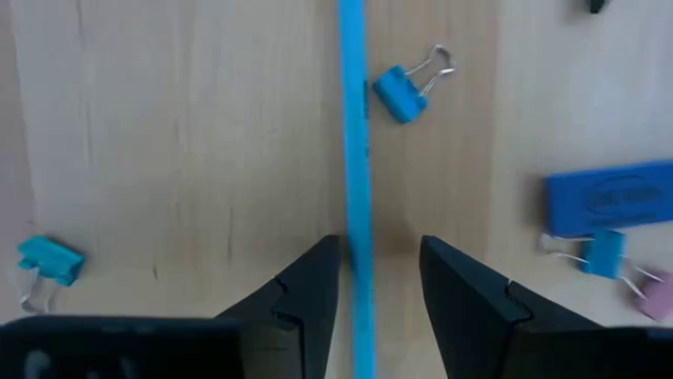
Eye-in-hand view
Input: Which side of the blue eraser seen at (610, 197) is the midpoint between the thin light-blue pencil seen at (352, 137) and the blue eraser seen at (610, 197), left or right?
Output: left
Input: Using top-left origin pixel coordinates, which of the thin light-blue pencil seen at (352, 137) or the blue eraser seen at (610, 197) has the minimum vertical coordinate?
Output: the thin light-blue pencil
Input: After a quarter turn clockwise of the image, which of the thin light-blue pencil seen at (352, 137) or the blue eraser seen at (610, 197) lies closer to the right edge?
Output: the thin light-blue pencil
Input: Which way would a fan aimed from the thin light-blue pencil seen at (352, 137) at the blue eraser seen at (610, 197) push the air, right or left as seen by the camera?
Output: right
